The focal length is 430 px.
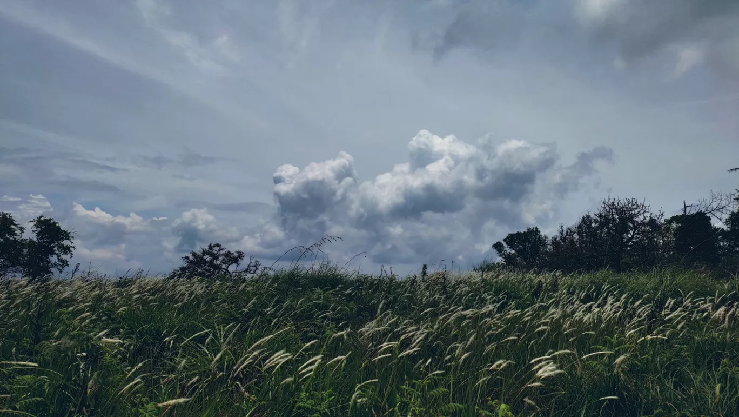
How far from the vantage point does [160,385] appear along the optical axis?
4.75 m

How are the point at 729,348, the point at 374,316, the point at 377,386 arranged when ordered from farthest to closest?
the point at 374,316 > the point at 729,348 > the point at 377,386

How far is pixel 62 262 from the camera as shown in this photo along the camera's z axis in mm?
24203

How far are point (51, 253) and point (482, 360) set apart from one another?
2682cm

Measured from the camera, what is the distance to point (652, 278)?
477 inches

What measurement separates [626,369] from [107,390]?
17.6ft

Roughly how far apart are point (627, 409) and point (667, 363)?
140cm

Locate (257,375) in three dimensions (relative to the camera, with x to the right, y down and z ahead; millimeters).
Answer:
(-1261, 1886, 4883)

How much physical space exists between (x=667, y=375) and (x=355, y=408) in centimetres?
419

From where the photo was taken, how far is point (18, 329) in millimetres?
6211

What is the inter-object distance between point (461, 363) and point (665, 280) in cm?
885

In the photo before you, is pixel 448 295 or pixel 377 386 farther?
pixel 448 295

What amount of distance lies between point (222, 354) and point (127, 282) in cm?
818

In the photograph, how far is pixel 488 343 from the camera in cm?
612

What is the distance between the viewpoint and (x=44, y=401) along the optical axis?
3.61m

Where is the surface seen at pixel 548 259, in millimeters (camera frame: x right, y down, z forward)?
(11383, 3272, 27547)

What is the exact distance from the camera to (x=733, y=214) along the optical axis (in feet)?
74.7

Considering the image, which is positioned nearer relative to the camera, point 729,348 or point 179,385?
point 179,385

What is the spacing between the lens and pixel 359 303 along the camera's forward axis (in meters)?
9.12

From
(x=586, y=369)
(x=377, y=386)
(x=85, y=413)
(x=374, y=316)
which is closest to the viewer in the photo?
(x=85, y=413)

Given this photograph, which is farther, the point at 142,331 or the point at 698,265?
the point at 698,265

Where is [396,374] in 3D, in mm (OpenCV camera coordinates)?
(301, 1864, 4871)

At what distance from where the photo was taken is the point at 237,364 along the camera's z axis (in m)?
4.01
